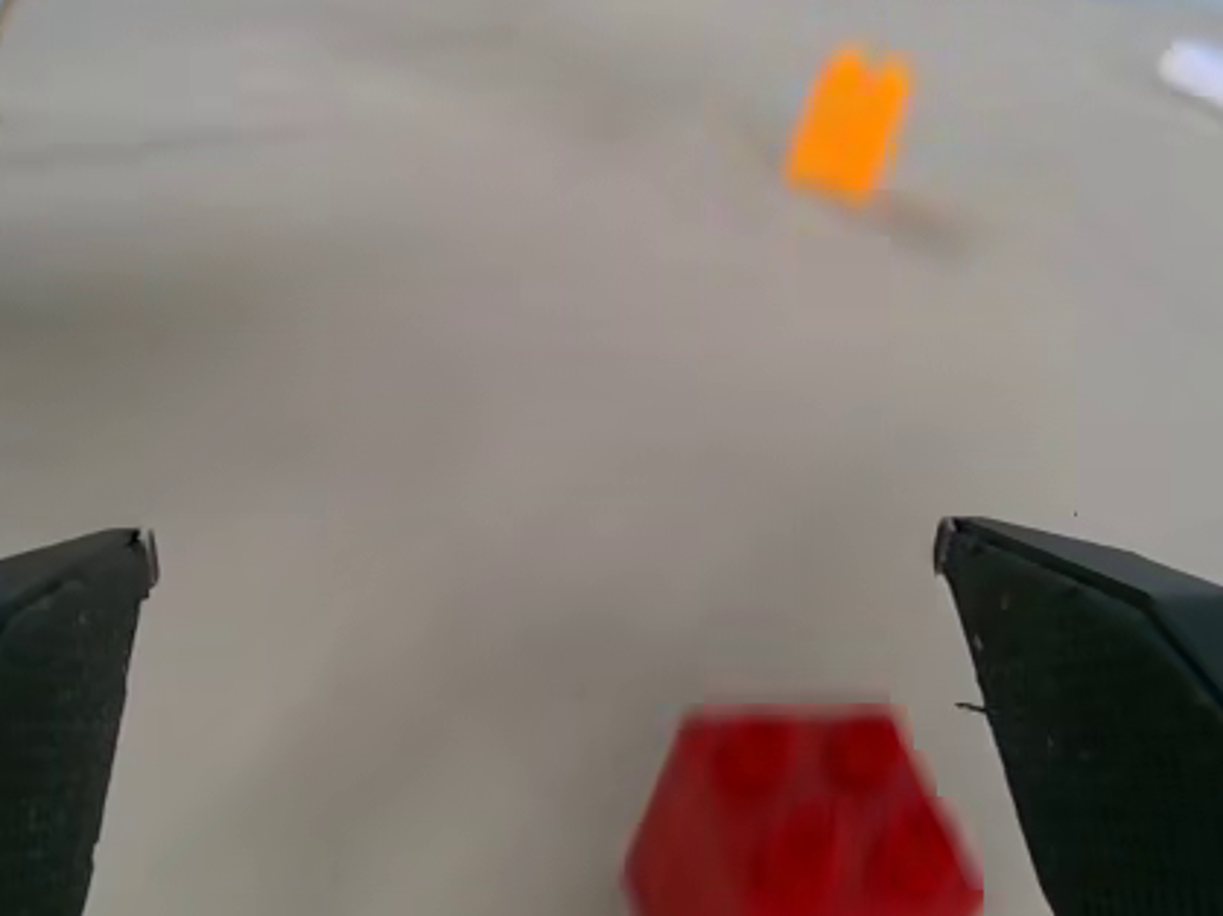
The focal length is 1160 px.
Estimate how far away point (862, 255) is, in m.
0.375
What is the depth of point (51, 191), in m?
0.327
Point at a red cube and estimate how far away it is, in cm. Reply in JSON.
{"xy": [798, 876], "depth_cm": 14.2}
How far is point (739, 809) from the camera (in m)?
0.149
